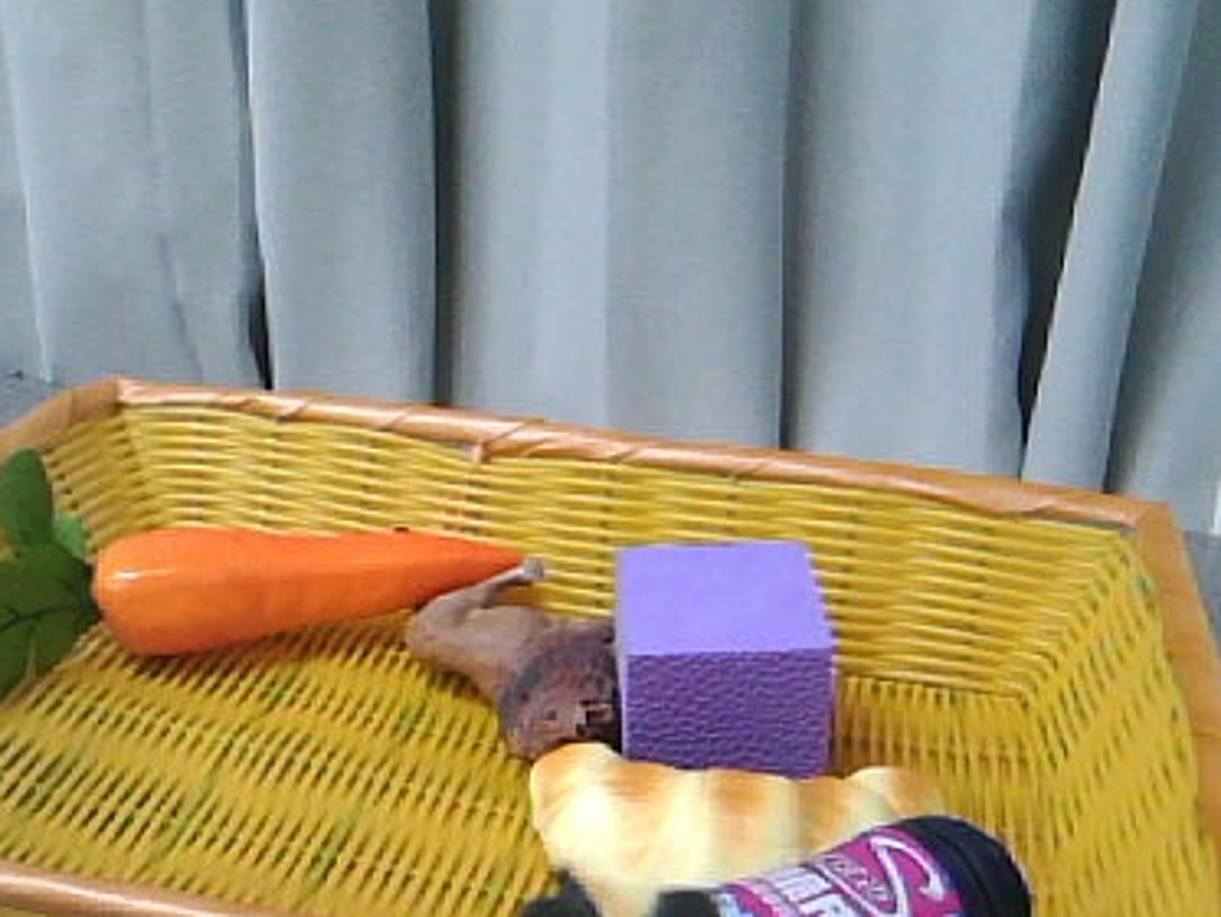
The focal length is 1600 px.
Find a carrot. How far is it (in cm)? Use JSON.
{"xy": [184, 587], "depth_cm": 51.3}
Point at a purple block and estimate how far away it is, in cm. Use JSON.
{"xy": [721, 623], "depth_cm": 45.6}
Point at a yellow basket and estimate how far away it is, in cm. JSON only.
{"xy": [263, 843], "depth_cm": 45.0}
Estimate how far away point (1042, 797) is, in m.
0.481
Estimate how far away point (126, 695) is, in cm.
51.0
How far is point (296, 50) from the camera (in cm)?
66.3
